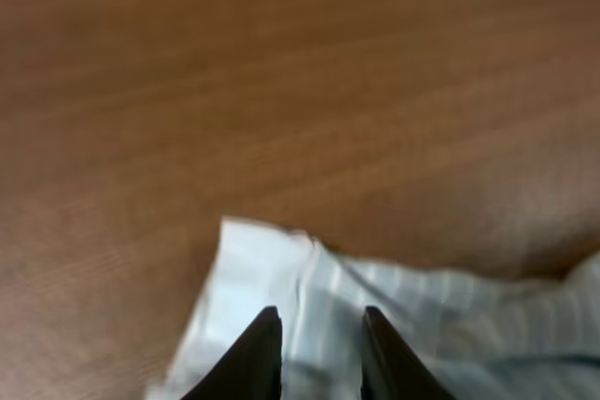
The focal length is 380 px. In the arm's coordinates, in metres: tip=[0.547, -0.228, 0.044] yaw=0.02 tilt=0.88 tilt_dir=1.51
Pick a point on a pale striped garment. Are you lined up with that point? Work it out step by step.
Pale striped garment: at (586, 336)
Spot straight below the gripper: (309, 336)
Offset right in the image ≈ 0.113 m
Offset up in the image ≈ 0.001 m
Image right, in the arm's axes = (cos(yaw), sin(yaw)) = (cos(0.02), sin(0.02)) = (1.000, 0.020)
Image up, in the arm's axes = (-sin(yaw), cos(yaw)) = (-0.020, 1.000)
Move = offset right × image right + offset up × image up = 0.113 × (1.000, 0.020) + 0.001 × (-0.020, 1.000) = (0.113, 0.003) m
Target = tip + move = (0.547, -0.228) + (0.113, 0.003) = (0.660, -0.225) m
Distance to move = √(0.113² + 0.003²) = 0.113 m
Lined up (within 0.02 m)? 0.113 ≥ 0.02, so no
